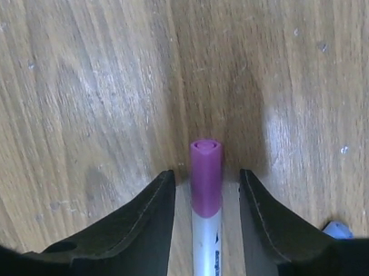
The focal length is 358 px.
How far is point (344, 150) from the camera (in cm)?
15.1
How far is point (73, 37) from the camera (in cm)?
13.0
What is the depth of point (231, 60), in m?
0.135
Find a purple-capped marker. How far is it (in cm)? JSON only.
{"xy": [206, 256], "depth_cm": 15.9}
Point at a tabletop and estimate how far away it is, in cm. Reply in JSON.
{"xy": [37, 47], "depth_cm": 13.1}
